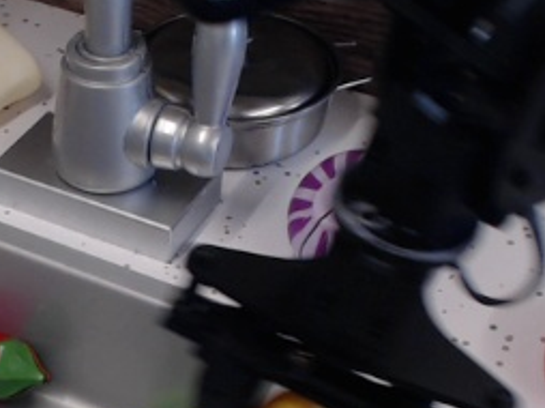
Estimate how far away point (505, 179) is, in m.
0.307
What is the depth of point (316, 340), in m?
0.364
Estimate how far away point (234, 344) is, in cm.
37.7
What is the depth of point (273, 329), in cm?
39.0
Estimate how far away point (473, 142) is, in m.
0.303
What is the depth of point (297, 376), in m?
0.384
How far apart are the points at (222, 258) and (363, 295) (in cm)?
4.8
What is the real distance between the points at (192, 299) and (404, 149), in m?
0.088
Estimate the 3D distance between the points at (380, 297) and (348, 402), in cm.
4.5
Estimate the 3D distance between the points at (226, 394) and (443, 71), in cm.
11.4
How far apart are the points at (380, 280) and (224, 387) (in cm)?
6.4
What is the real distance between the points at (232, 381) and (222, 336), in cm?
1.4
